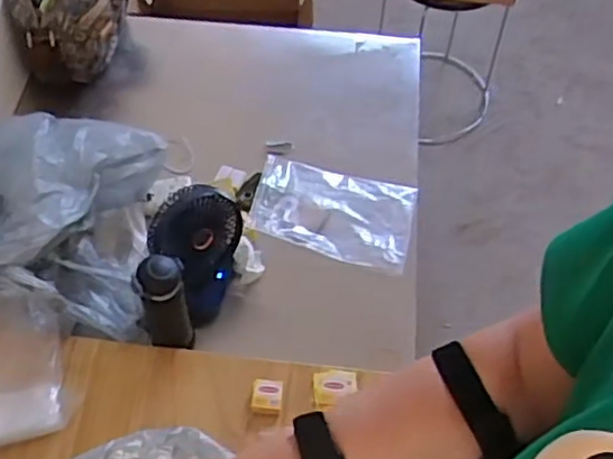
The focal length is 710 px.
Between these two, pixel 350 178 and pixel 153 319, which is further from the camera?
pixel 350 178

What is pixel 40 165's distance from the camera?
114.3cm

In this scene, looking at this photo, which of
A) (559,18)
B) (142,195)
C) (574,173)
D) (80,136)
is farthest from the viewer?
(559,18)

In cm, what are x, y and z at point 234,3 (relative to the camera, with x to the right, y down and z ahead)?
(-20.9, -64.7, 208.2)

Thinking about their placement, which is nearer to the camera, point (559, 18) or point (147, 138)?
point (147, 138)

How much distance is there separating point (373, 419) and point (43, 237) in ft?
2.423

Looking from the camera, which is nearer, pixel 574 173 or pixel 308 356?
pixel 308 356

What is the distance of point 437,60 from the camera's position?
7.696 feet

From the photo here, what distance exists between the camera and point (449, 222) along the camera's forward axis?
1969 millimetres

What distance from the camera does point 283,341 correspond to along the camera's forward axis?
48.21 inches

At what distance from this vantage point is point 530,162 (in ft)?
6.728

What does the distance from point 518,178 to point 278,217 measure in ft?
3.186

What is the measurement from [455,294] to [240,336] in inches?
31.97

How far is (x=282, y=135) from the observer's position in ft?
5.885

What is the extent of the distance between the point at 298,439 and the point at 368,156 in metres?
1.275

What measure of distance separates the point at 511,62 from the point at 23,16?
1.451 m

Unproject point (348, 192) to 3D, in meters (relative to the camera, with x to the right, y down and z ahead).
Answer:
(0.080, -0.070, 1.368)

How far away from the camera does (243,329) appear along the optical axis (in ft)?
4.000

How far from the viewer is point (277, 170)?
1377mm

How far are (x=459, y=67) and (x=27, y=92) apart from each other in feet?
4.352

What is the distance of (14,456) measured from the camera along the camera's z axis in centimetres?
101.3

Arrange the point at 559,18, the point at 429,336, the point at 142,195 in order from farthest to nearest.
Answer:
the point at 559,18 > the point at 429,336 > the point at 142,195

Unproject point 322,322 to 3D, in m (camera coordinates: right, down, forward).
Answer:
(0.028, 0.163, 1.243)
